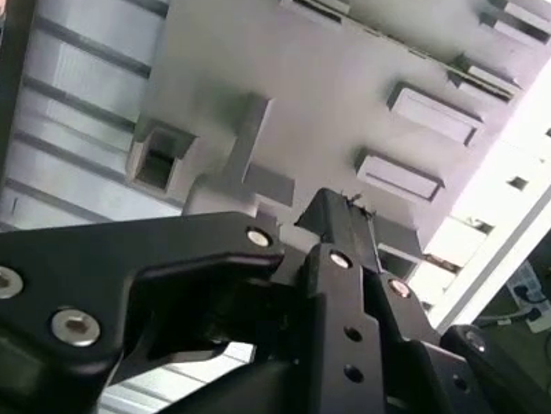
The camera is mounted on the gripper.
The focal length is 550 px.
Could you estimate how far the fixture plate at (271, 50) is from the camera?
=> around 33 cm
Not the pixel distance, the real one: how far is point (338, 0) from the fixture plate at (271, 50)?
=> around 5 cm
What depth would a depth sensor at the camera report for point (410, 103)?
=> around 33 cm
Can you tell how far point (245, 83) is from the camera?
=> around 35 cm
